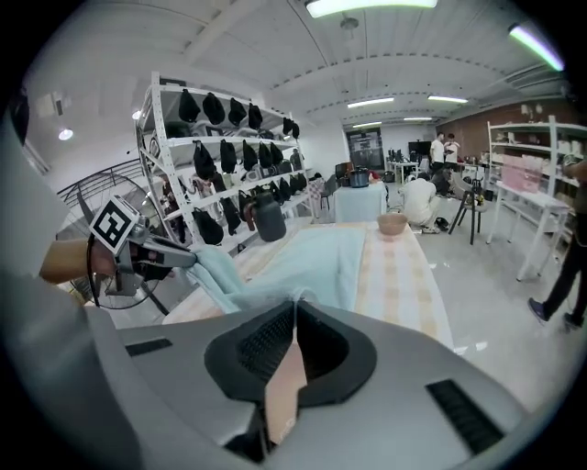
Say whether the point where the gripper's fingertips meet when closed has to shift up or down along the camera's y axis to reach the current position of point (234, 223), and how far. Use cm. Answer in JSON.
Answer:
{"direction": "up", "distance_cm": 11.9}

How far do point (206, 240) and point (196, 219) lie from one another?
0.488 feet

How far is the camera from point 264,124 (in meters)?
1.732

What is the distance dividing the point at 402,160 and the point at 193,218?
6.078 m

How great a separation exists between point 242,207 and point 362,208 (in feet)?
4.636

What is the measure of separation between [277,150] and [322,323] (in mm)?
1697

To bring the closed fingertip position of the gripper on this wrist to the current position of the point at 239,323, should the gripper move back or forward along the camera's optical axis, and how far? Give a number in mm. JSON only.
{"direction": "back", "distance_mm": 35}

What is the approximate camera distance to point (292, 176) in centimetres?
179.6

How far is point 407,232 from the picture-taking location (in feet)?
1.395

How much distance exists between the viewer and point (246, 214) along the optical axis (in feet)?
1.783

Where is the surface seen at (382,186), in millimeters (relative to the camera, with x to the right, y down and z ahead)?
(1083, -582, 1538)

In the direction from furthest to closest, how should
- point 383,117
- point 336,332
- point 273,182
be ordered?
point 383,117 > point 273,182 > point 336,332

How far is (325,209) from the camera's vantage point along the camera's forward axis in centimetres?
330.3

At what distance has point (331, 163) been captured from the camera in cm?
516.9

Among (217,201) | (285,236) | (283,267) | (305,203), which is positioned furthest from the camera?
(305,203)

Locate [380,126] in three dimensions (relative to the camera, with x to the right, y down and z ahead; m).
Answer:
(3.457, -4.407, 4.331)

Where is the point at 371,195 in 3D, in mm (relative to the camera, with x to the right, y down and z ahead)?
(914, -446, 1522)

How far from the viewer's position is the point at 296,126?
1.822 metres

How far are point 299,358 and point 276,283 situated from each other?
0.208 meters

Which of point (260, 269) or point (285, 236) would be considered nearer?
point (260, 269)

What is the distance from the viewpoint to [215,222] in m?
0.788

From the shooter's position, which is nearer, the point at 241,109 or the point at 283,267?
the point at 283,267

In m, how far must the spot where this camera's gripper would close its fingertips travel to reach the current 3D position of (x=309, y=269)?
0.298

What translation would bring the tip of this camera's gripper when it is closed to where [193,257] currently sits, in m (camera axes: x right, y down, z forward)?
(-0.183, -0.007, 0.113)

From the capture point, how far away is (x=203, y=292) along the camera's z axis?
406mm

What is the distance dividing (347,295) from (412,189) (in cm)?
202.1

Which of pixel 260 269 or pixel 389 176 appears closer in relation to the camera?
pixel 260 269
